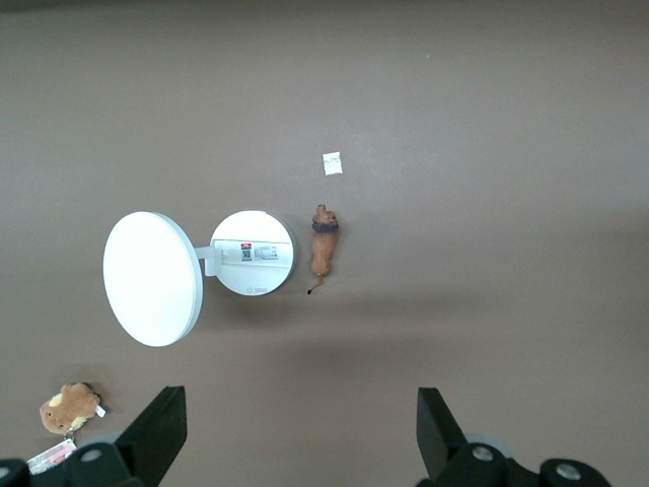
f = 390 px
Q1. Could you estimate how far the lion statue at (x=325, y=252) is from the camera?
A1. 51.4 centimeters

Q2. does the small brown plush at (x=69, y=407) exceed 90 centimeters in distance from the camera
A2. no

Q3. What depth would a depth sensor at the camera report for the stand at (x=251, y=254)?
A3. 54.6 centimeters

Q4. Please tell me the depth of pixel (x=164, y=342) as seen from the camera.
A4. 32.9 centimeters

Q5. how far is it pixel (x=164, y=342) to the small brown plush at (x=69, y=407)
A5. 37.9 centimeters

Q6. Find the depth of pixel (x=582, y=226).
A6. 53.4 centimeters

